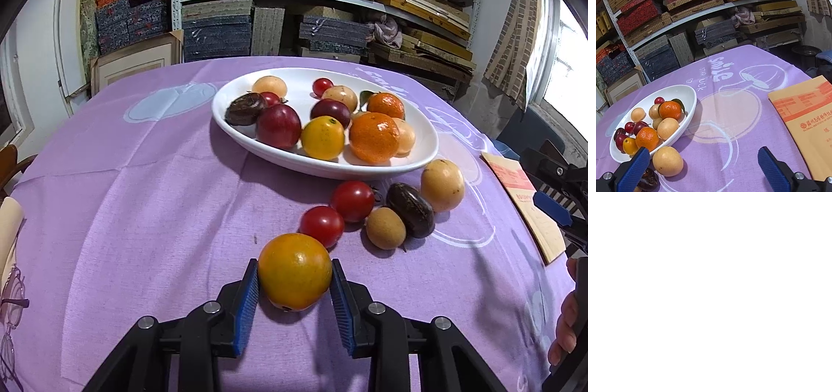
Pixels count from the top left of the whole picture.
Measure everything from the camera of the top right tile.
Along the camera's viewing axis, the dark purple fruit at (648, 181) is fifteen centimetres out.
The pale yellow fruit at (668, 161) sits fifteen centimetres from the camera.
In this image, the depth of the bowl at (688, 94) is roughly thirty-two centimetres.
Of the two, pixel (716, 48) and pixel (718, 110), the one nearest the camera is pixel (718, 110).
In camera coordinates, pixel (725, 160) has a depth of seventeen centimetres.
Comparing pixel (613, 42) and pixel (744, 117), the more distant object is pixel (613, 42).
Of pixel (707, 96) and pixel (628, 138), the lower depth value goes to pixel (628, 138).
